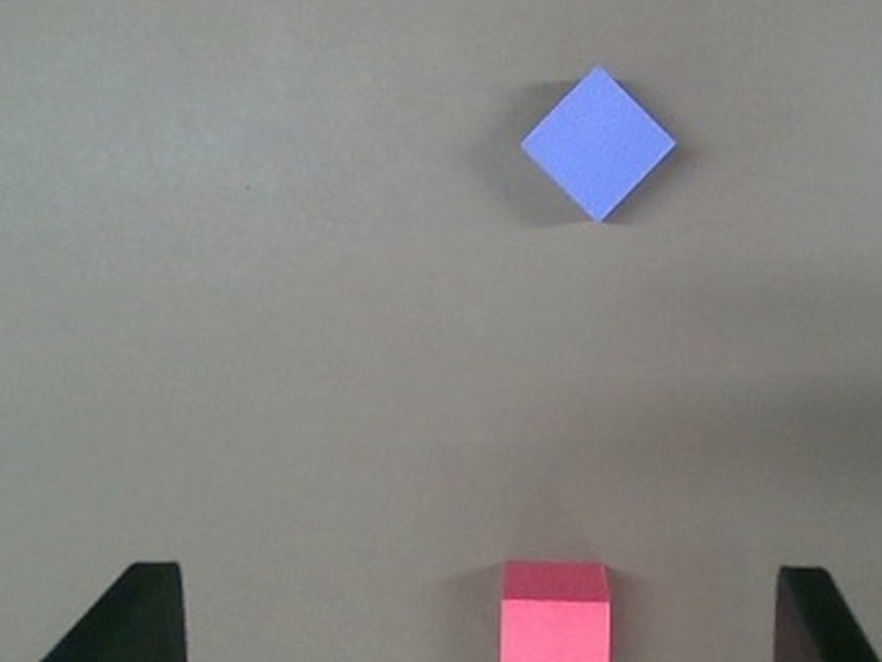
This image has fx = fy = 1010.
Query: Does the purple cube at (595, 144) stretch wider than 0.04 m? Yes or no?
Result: Yes
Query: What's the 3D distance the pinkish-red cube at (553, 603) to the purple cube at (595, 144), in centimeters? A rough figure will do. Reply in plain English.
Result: The segment joining the pinkish-red cube at (553, 603) and the purple cube at (595, 144) has a length of 25 cm.
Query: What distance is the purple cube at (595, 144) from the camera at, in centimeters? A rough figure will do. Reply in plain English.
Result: Looking through the camera, the purple cube at (595, 144) is about 54 cm away.
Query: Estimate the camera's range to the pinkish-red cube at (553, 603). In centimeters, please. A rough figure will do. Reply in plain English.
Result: From the viewpoint of this photo, the pinkish-red cube at (553, 603) is 55 cm away.
